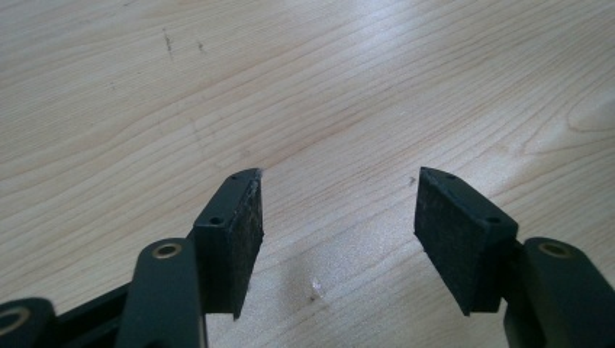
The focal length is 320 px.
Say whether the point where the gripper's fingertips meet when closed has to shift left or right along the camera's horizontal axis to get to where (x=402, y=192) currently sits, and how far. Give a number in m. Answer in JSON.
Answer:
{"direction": "right", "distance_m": 0.034}

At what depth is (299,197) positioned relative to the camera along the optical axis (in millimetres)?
151

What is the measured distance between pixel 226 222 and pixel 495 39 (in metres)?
0.194

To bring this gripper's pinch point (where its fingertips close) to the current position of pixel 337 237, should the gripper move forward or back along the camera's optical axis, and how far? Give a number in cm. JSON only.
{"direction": "forward", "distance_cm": 2.5}

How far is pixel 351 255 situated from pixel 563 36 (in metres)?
0.177

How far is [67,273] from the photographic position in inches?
5.78

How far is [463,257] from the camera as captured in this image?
7.6cm

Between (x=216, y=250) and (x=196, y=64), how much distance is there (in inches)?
6.82

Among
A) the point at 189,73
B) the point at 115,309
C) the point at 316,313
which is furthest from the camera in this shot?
the point at 189,73

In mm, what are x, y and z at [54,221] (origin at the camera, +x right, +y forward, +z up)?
(-132, 163, -25)

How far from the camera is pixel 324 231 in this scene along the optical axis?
0.462 feet

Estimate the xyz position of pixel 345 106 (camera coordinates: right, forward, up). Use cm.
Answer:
(2.1, 17.5, 3.7)

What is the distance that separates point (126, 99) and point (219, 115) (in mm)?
69

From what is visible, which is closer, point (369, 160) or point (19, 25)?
point (369, 160)

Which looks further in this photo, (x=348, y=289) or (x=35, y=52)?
(x=35, y=52)

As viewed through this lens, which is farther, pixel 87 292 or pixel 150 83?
pixel 150 83

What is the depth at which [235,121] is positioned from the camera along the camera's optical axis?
180mm

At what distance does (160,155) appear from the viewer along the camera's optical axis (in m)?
0.175

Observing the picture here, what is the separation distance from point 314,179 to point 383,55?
0.305 ft

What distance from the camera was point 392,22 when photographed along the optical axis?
205mm

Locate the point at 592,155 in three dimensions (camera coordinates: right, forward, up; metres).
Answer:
(0.129, 0.142, 0.008)

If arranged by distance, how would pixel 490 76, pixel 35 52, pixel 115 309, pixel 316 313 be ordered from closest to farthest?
pixel 115 309 < pixel 316 313 < pixel 490 76 < pixel 35 52

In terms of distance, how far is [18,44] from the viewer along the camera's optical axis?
9.89 inches

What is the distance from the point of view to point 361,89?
18.0 cm

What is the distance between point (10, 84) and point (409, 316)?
0.299 metres

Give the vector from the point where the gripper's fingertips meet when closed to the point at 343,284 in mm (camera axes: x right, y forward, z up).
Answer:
(5, 15, -38)

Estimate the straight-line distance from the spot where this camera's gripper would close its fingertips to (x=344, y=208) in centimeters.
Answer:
3.3
